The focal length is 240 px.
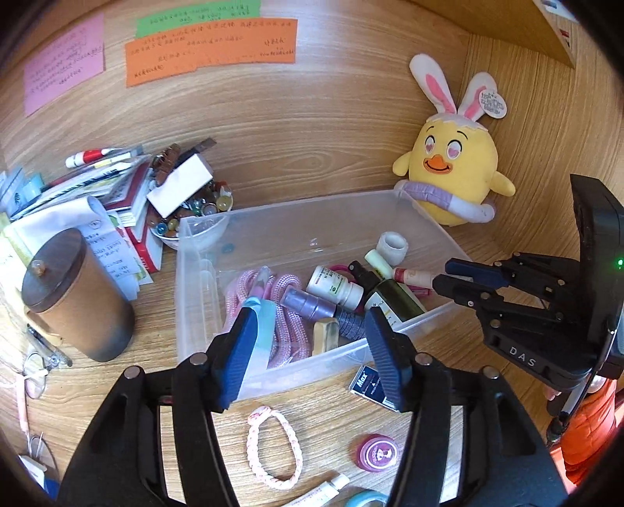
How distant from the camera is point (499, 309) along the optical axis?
11.4 cm

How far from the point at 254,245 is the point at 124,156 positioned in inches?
7.12

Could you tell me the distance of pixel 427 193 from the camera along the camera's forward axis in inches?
11.51

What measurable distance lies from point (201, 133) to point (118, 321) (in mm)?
236

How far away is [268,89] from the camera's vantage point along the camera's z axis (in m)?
0.244

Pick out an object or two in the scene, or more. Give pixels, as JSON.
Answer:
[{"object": "clear plastic bin", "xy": [272, 226]}]

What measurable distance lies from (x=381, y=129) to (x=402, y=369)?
369 mm

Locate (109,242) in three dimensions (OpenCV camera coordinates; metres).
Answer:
(-0.204, -0.010, 0.179)

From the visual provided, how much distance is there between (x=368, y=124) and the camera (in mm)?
326

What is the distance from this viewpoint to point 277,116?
274 mm

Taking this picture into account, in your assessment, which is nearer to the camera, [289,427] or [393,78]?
[289,427]

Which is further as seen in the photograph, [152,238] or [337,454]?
[152,238]

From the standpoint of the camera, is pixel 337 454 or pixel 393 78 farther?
pixel 393 78

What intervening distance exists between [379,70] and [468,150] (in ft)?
0.558

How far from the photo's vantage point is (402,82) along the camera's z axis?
284mm

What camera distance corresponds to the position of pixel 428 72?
0.253 m

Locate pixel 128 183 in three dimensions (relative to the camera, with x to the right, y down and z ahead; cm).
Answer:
(-18.2, -6.8, 18.0)

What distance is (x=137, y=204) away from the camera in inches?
7.58
